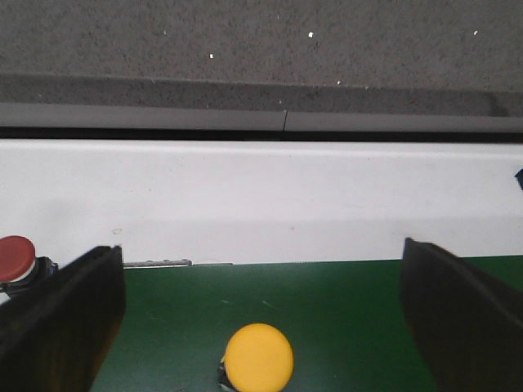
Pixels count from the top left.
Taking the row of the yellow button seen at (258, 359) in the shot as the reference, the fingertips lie above it.
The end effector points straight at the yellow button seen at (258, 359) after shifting 1 mm to the left and 76 mm down.
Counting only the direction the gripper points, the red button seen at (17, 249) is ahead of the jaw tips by 181 mm.
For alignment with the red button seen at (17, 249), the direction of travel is left.
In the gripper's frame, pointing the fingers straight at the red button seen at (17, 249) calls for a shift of 186 mm to the left and 89 mm down.
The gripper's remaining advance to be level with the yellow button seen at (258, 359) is 53 mm.
